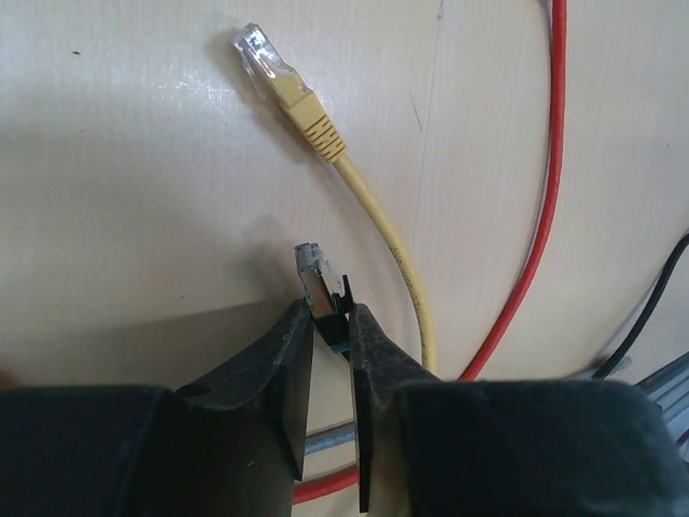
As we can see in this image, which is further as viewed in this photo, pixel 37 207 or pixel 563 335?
pixel 563 335

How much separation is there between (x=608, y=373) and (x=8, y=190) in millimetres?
384

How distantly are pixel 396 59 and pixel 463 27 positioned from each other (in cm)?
3.8

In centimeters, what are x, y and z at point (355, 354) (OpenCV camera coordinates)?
(0.2, 2.1, 9.6)

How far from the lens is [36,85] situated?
9.2 cm

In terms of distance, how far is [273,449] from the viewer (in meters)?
0.074

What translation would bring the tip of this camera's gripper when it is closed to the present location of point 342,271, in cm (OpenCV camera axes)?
(0.4, -1.3, 0.8)

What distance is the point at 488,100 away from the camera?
0.602 feet

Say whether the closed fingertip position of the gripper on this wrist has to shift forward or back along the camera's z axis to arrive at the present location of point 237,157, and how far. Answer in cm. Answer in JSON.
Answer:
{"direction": "back", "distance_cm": 2.6}

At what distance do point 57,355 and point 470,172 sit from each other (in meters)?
0.166

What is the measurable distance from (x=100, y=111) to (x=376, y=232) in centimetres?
9.7

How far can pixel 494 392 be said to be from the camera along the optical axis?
0.033 meters

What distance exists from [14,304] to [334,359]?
10.3 centimetres

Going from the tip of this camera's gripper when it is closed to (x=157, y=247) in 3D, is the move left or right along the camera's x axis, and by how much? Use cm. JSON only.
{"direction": "left", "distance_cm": 4.7}

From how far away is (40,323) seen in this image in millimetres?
104

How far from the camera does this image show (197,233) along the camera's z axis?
0.122 meters

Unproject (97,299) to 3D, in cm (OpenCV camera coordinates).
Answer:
(-6.6, 0.9, 11.0)

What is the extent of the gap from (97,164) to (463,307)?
0.542ft

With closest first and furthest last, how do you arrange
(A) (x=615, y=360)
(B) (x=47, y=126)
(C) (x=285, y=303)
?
1. (B) (x=47, y=126)
2. (C) (x=285, y=303)
3. (A) (x=615, y=360)

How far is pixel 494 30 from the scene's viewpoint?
17.6 centimetres

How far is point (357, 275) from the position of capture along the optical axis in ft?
0.532

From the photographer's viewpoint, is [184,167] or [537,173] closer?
[184,167]

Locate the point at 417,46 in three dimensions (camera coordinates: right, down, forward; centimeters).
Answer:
(2.6, -8.0, 15.4)

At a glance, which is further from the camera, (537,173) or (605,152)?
(605,152)

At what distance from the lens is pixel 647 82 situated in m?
0.272

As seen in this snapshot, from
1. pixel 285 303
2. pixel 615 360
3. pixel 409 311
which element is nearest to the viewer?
pixel 285 303

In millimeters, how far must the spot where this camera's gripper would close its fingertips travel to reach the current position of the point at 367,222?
36
